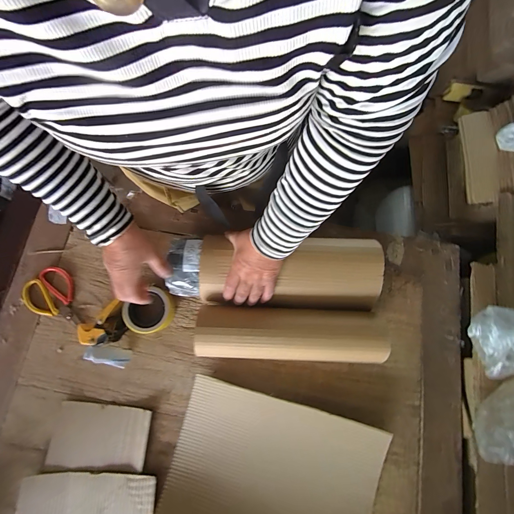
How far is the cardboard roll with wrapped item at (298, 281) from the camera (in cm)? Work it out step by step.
Endpoints: (171, 268), (383, 274)
Physical size ≈ 42.0 cm
Apparent size = sqrt((383 - 171)^2 + (274 - 268)^2) = 212 px
Focal length ≈ 260 px
Distance from the camera = focal length * physical size / apparent size = 260 * 42.0 / 212 = 51.5 cm
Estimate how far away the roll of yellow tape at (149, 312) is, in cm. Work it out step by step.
Endpoints: (126, 326), (172, 298)
Physical size ≈ 11.5 cm
Apparent size = sqrt((172 - 126)^2 + (326 - 298)^2) = 54 px
Distance from the camera = focal length * physical size / apparent size = 260 * 11.5 / 54 = 55.4 cm
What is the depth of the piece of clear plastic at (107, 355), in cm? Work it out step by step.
Endpoints: (85, 350), (130, 359)
Physical size ≈ 9.3 cm
Apparent size = sqrt((130 - 85)^2 + (359 - 350)^2) = 46 px
Distance from the camera = focal length * physical size / apparent size = 260 * 9.3 / 46 = 52.6 cm
